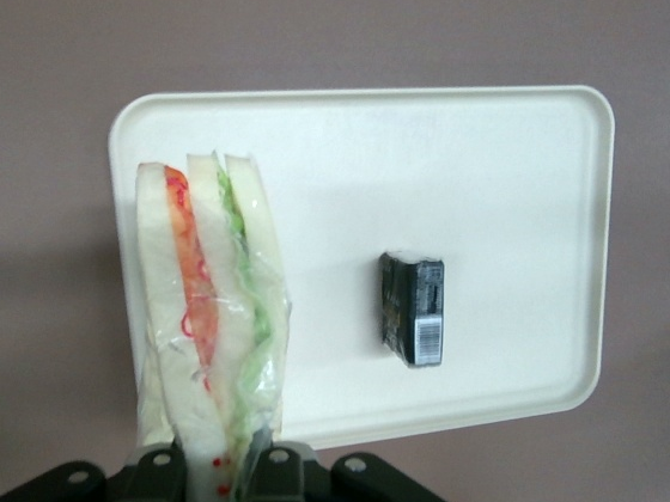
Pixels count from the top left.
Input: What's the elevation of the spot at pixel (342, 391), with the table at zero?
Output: Its height is 0.0 centimeters.
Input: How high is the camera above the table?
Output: It's 34.3 centimeters up.
